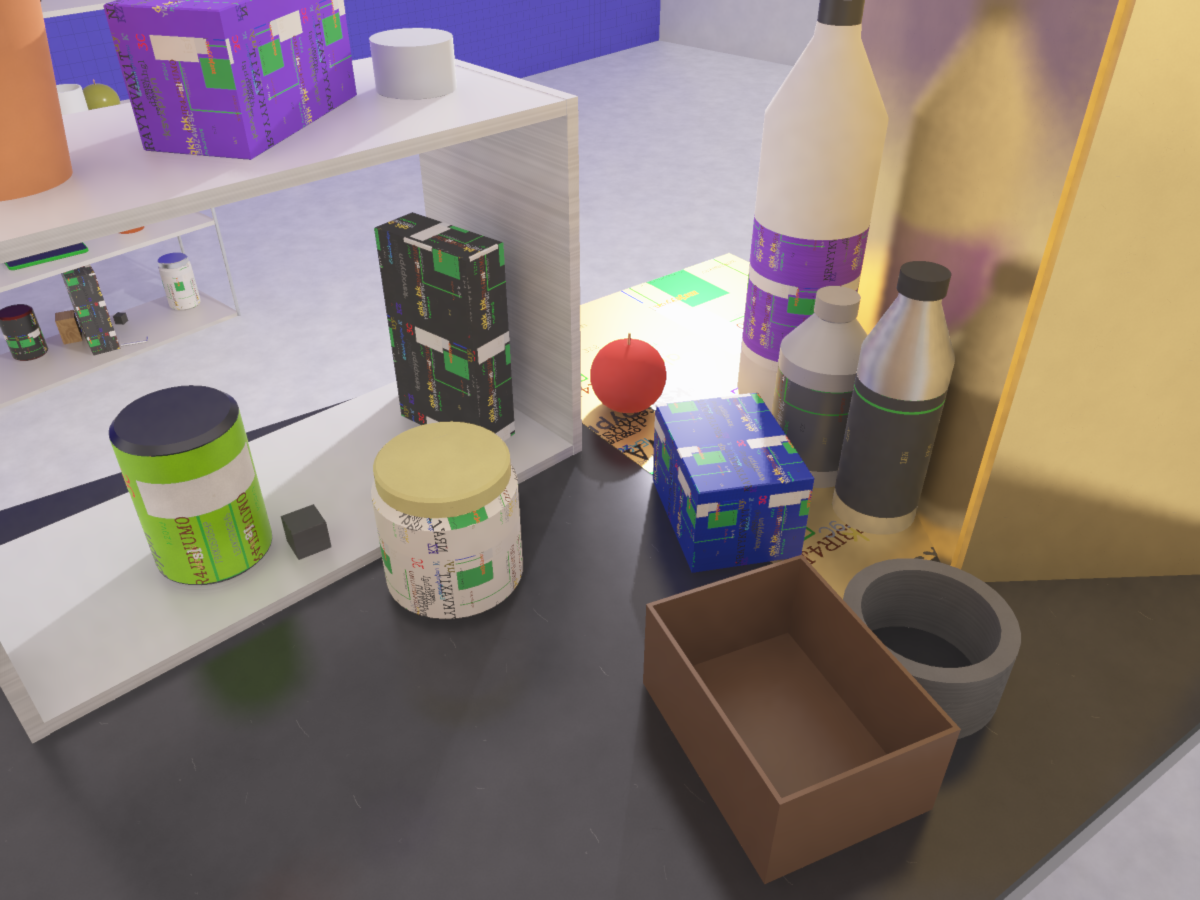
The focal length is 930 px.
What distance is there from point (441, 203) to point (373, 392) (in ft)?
0.56

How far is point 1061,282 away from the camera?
0.49 m

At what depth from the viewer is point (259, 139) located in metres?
0.49

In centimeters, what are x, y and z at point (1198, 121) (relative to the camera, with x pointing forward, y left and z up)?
(44.5, -28.5, 15.6)

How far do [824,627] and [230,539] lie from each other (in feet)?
1.20

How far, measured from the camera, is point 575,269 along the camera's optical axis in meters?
0.65

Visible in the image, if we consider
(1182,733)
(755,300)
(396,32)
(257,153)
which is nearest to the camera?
(257,153)

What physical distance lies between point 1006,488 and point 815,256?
22.6 cm

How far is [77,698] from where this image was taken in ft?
1.73

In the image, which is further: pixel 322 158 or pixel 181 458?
pixel 181 458

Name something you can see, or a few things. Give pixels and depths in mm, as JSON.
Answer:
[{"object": "bin", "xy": [793, 714], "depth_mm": 526}, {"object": "cap", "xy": [413, 63], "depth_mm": 563}]

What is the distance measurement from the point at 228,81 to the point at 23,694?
337 mm

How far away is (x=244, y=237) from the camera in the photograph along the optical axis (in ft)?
8.91

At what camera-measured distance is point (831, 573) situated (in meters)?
0.62

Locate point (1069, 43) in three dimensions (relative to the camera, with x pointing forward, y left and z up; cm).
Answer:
(45.9, -23.0, 19.9)

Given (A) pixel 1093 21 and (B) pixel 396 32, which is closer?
(A) pixel 1093 21

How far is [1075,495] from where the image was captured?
0.58 m

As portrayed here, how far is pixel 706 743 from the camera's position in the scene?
476 mm
